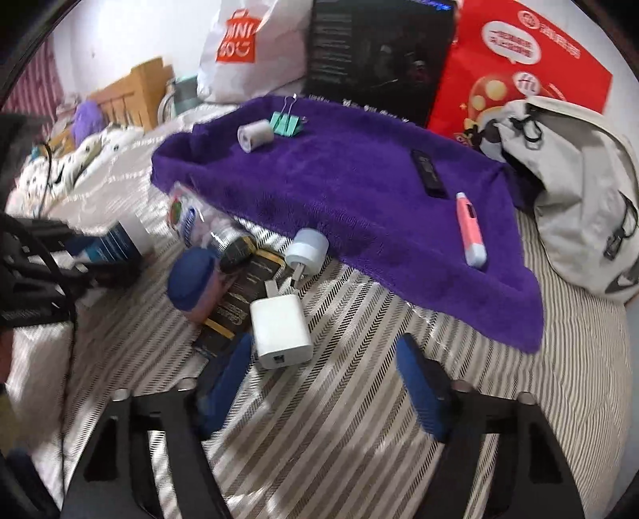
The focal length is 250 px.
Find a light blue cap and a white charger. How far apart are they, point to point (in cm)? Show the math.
Light blue cap: pixel (308, 250), depth ≈ 14.3 cm
White charger: pixel (282, 331), depth ≈ 10.9 cm
Offset in the image plane ≈ 4.1 cm
Depth offset = 14.3 - 10.9 = 3.4 cm
Total distance = √(offset in the image plane² + depth offset²) = √(4.1² + 3.4²) = 5.3 cm
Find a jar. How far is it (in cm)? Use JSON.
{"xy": [196, 284], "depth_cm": 11.1}
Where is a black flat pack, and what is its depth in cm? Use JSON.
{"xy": [240, 296], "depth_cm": 13.5}
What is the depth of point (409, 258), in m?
0.132
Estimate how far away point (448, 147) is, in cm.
23.7
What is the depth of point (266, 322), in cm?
11.1
